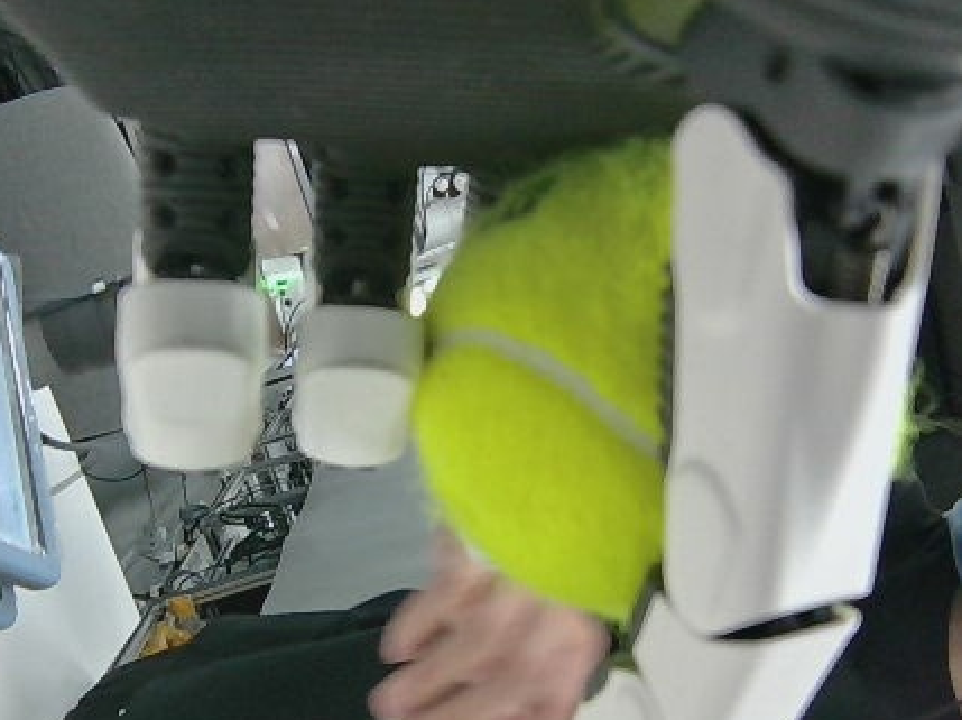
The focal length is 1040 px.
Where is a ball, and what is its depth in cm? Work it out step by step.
Position in the image: (546, 384)
Edge pixels: (532, 591), (553, 165)
Span in pixels = sqrt((553 - 532)^2 + (591 - 165)^2) = 427 px
Physical span ≈ 4.8 cm
Depth = focal length * physical span / span in pixels = 1040 * 4.8 / 427 = 11.7 cm
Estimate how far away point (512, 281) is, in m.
0.110
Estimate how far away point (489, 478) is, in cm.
11.7
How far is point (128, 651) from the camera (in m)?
1.245
